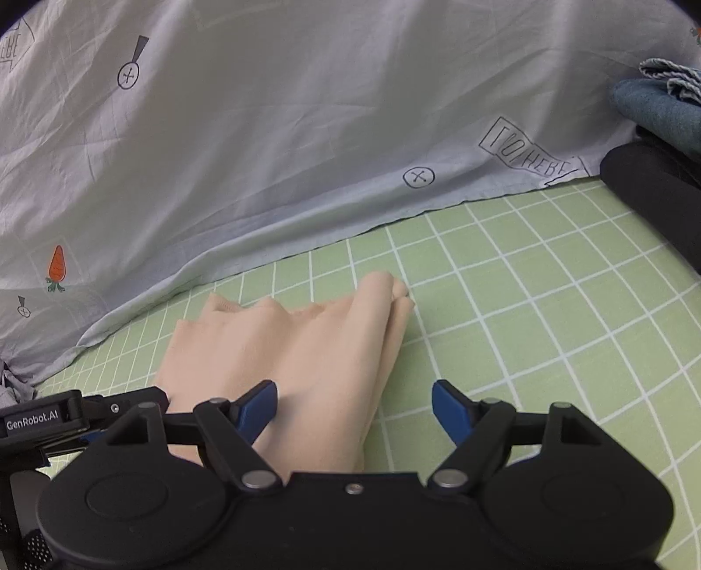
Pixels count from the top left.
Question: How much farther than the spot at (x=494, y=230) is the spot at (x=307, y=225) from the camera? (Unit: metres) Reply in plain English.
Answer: My estimate is 0.064 meters.

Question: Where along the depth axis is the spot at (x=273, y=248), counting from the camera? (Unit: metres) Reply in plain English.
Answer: 0.370 meters or so.

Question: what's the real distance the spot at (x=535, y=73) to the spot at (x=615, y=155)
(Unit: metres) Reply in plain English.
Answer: Roughly 0.124 meters.

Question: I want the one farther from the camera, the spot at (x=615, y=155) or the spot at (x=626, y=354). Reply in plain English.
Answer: the spot at (x=615, y=155)

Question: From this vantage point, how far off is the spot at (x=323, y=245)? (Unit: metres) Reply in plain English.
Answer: Roughly 0.369 meters.

